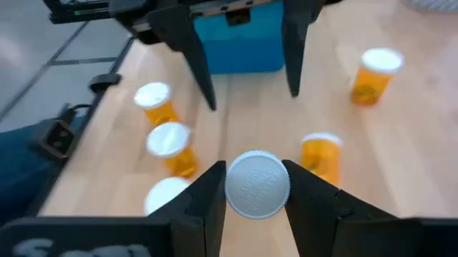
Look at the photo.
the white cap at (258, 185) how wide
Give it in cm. 2.7 cm or so.
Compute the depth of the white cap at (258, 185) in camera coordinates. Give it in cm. Around 9.2 cm.
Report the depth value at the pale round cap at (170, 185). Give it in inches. Approximately 8.6 in.
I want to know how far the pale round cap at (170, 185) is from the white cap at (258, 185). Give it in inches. Around 5.7 in.
